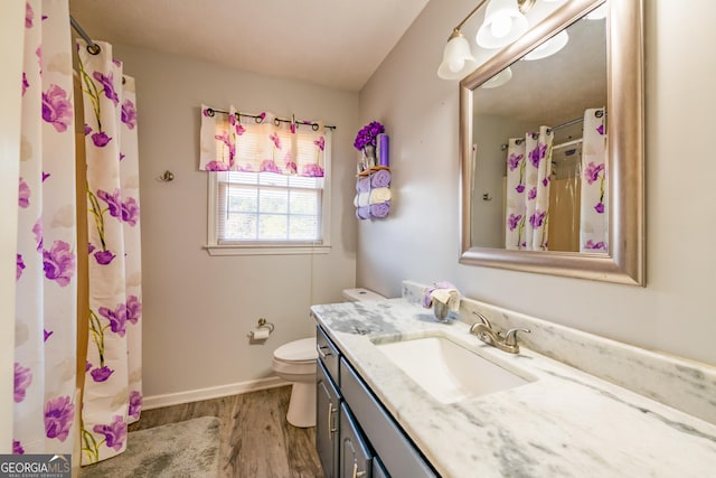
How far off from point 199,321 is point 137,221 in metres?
0.83

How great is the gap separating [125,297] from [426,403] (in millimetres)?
1880

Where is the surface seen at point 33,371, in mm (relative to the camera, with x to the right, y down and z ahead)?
(-1161, 471, 1004)

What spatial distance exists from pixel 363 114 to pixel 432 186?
1.25m

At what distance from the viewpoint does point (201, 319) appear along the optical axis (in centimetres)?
210

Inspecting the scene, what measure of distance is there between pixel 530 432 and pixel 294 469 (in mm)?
1395

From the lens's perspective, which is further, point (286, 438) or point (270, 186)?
point (270, 186)

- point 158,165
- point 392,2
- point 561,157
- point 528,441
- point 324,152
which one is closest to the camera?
point 528,441

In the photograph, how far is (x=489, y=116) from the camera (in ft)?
3.86

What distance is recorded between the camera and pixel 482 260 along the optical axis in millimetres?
1168

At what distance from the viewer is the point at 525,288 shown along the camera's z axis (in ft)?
3.29

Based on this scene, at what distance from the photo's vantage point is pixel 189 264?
2068 mm

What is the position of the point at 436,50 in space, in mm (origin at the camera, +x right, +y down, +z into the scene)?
(415, -989, 1479)

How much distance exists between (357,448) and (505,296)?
74 centimetres

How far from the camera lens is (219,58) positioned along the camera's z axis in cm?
205

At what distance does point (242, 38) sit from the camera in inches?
71.9

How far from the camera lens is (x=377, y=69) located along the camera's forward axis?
215 centimetres

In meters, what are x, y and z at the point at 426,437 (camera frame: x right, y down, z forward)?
(0.13, 0.37, 0.53)

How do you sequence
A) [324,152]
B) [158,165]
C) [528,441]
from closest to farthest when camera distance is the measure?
[528,441]
[158,165]
[324,152]

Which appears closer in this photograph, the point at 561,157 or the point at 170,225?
the point at 561,157

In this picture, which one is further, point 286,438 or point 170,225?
point 170,225

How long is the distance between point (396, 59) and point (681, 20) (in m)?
1.49

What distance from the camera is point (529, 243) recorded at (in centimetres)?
100
